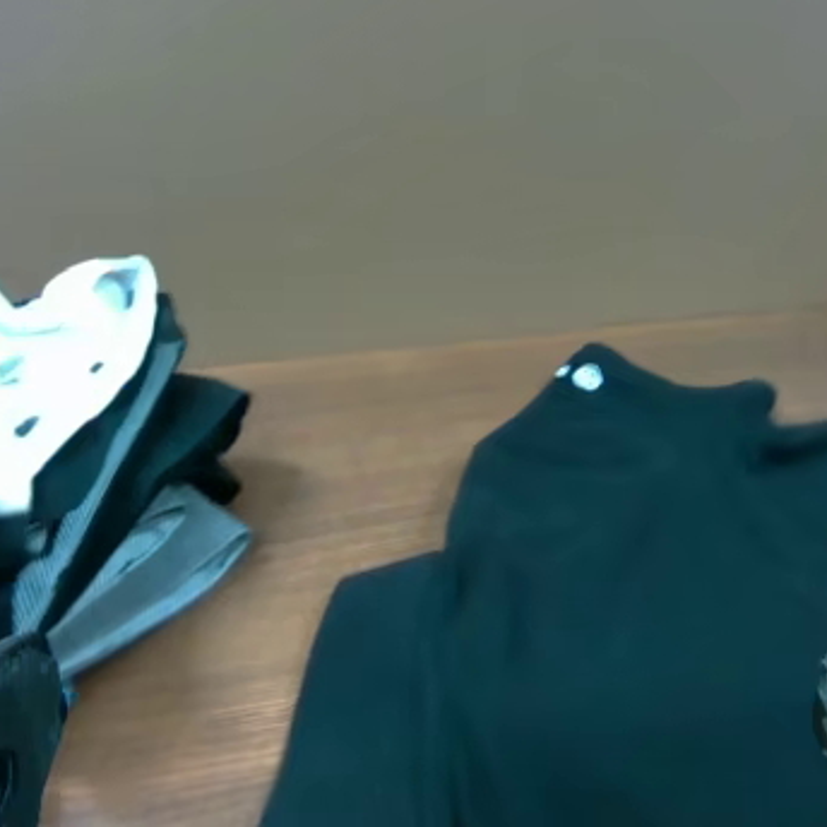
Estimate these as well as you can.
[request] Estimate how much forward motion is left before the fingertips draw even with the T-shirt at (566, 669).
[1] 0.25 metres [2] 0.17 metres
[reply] 2
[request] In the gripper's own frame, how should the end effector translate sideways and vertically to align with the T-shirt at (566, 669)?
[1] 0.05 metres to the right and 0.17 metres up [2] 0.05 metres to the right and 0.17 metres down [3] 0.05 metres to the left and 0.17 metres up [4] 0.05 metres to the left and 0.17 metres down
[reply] 2
